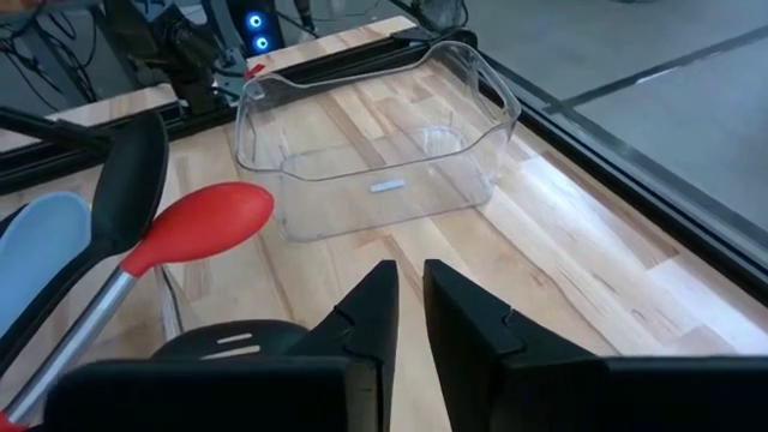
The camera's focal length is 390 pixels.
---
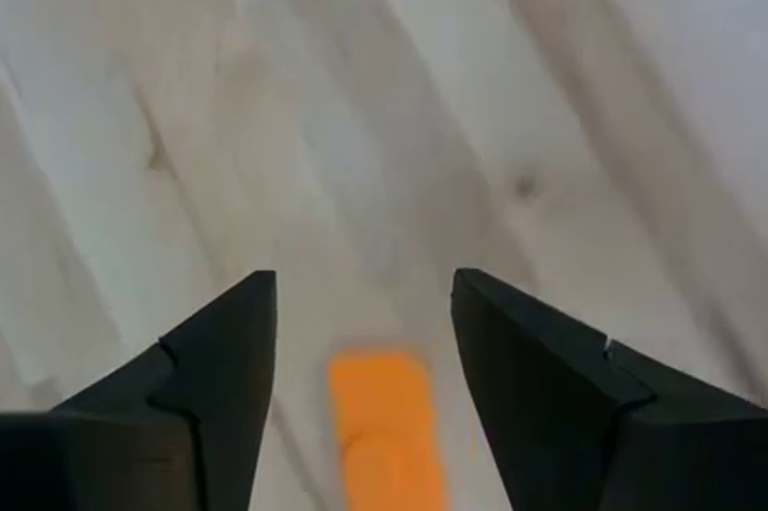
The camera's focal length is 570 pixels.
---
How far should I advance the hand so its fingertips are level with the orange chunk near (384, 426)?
Around 4.4 cm

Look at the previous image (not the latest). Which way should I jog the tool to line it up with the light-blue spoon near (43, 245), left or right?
Left

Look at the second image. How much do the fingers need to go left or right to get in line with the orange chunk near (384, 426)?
0.8 cm right

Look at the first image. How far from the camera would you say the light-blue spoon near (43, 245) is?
Around 27.2 cm

